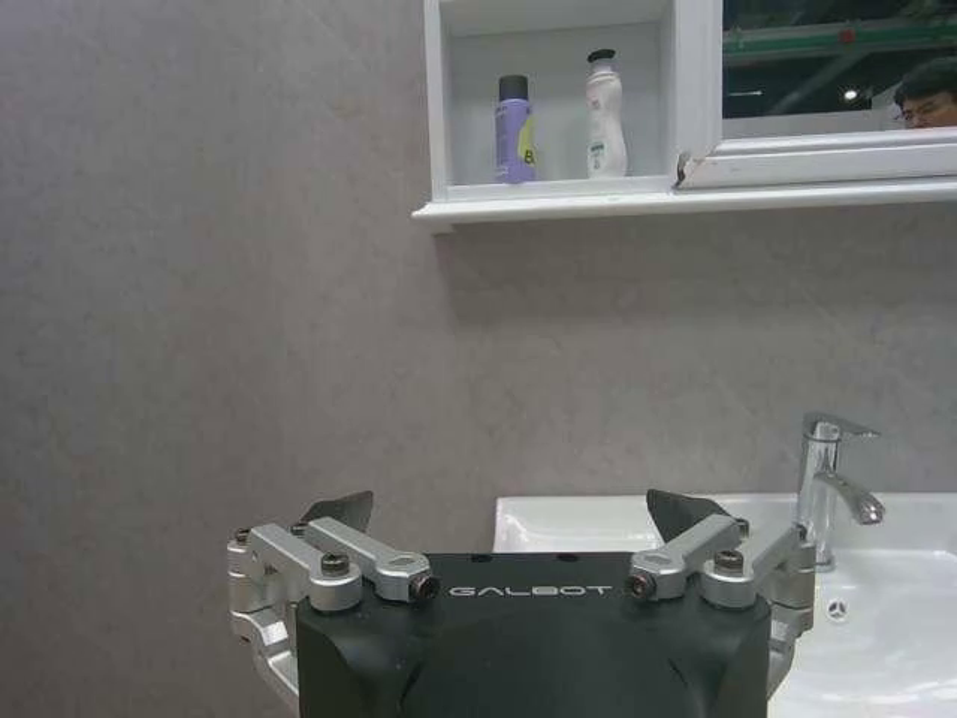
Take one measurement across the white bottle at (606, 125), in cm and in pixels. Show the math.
Physical size ≈ 14.3 cm
Edges: (605, 49), (608, 177)
Size in pixels = sqrt((608 - 605)^2 + (177 - 49)^2) = 128 px
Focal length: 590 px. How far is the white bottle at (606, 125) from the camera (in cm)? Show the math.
Distance = focal length * physical size / size in pixels = 590 * 14.3 / 128 = 65.9 cm
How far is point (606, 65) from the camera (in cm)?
65.6
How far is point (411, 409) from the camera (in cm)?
79.9
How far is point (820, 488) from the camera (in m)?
0.673
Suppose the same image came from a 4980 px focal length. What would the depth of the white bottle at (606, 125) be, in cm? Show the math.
Distance = focal length * physical size / size in pixels = 4980 * 14.3 / 128 = 556.4 cm
